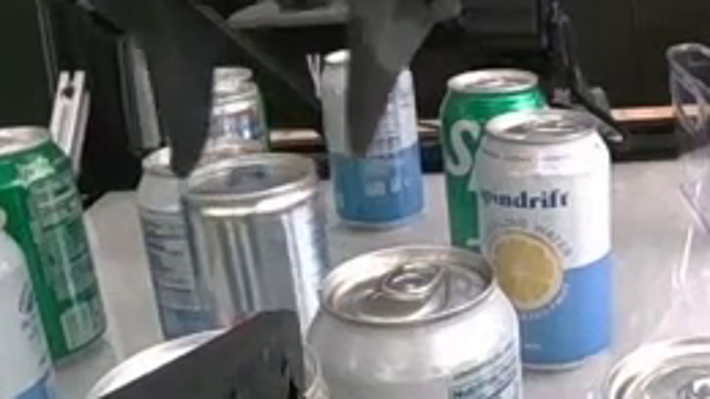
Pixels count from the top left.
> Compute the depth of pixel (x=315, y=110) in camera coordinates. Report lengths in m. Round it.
0.77 meters.
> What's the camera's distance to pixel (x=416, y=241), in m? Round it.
0.62 meters.
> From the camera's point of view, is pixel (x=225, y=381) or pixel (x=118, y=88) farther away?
Pixel (x=118, y=88).
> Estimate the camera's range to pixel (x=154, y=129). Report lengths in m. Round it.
0.83 meters.
